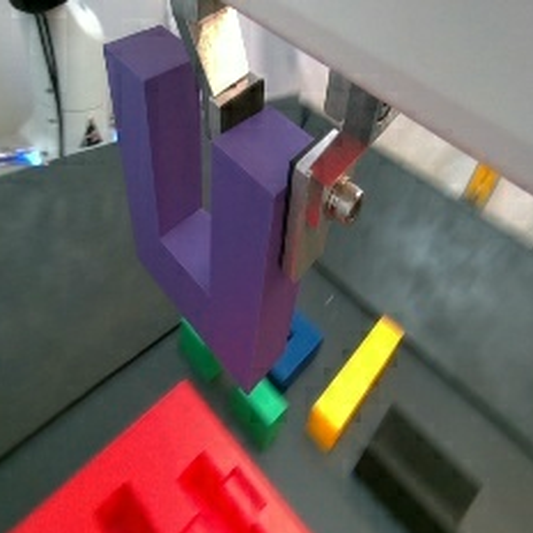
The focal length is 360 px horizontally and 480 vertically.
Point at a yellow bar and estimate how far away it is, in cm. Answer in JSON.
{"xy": [336, 405], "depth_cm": 45.1}
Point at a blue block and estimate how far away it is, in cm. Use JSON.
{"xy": [304, 341], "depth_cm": 51.8}
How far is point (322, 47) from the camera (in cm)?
7.6
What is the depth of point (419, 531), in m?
0.398
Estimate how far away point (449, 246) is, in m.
0.598
